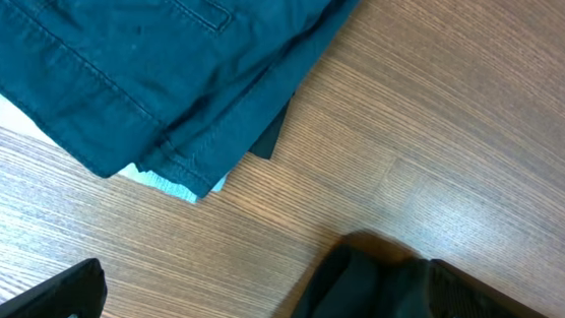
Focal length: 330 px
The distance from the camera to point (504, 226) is 32.0 centimeters.
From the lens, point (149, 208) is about 24.8 centimeters away.
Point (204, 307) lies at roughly 27.2 centimeters from the camera.
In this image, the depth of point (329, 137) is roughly 26.7 centimeters.
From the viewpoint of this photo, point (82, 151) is 15.5 centimeters away.
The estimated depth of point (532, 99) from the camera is 30.0 centimeters.
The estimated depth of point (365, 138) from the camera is 27.4 centimeters.
